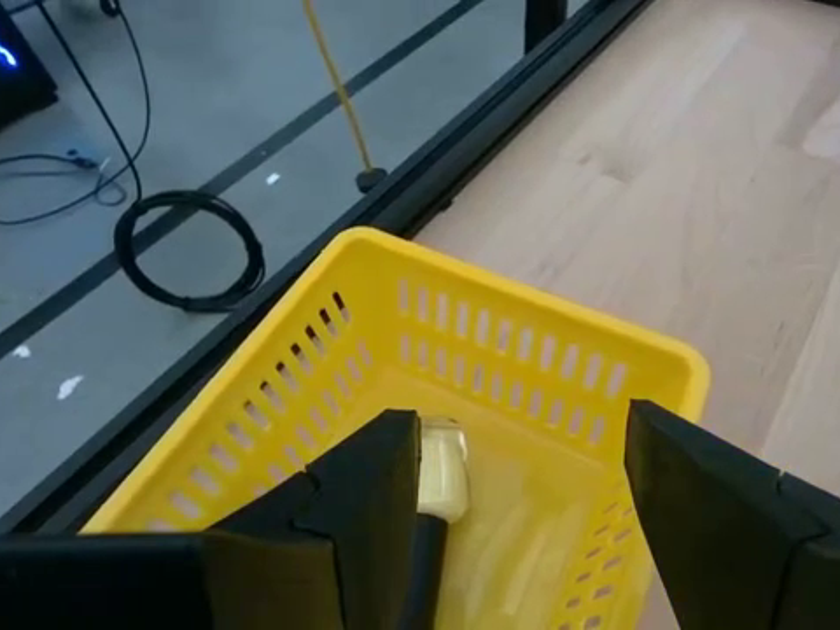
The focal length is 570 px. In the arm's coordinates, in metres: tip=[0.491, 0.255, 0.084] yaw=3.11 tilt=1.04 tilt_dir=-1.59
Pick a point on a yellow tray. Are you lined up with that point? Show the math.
Yellow tray: at (499, 378)
Spot straight below the gripper: (510, 550)
Gap right in the image: about -0.002 m
Gap up in the image: about 0.047 m
Image right, in the arm's axes = (cos(yaw), sin(yaw)) = (cos(3.11), sin(3.11)) = (-1.000, 0.032)
Image up, in the arm's axes = (-sin(yaw), cos(yaw)) = (-0.032, -1.000)
Move = gap right * image right + gap up * image up = -0.002 * (-1.000, 0.032) + 0.047 * (-0.032, -1.000) = (0.000, -0.047) m
Goal = tip + move = (0.491, 0.255) + (0.000, -0.047) = (0.491, 0.208) m
Distance to move = sqrt(0.000^2 + (-0.047)^2) = 0.047 m
Lined up (within 0.02 m)? 0.047 >= 0.02, so no
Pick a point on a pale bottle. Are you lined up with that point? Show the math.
Pale bottle: at (440, 471)
Spot straight below the gripper: (510, 550)
Gap right in the image: about -0.021 m
Gap up in the image: about 0.017 m
Image right, in the arm's axes = (cos(yaw), sin(yaw)) = (cos(3.11), sin(3.11)) = (-1.000, 0.032)
Image up, in the arm's axes = (-sin(yaw), cos(yaw)) = (-0.032, -1.000)
Move = gap right * image right + gap up * image up = -0.021 * (-1.000, 0.032) + 0.017 * (-0.032, -1.000) = (0.020, -0.018) m
Goal = tip + move = (0.491, 0.255) + (0.020, -0.018) = (0.511, 0.237) m
Distance to move = sqrt(0.020^2 + (-0.018)^2) = 0.027 m
Lined up (within 0.02 m)? 0.027 >= 0.02, so no
